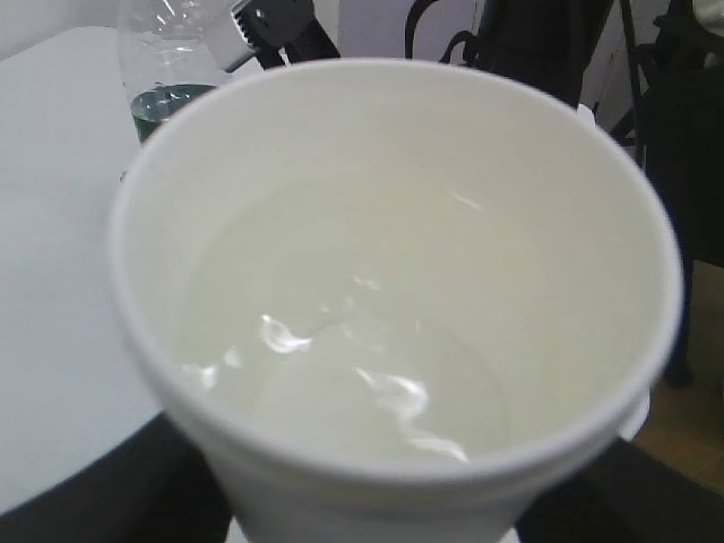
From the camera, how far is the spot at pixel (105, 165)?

Approx. 42.7 cm.

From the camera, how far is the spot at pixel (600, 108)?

Approx. 176.5 cm.

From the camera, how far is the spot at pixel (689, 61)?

Approx. 102.8 cm.

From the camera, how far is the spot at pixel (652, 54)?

Approx. 112.4 cm.

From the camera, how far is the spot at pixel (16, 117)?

Approx. 47.2 cm.

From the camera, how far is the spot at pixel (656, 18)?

Approx. 102.6 cm.

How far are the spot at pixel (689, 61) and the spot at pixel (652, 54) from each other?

Approx. 10.8 cm.

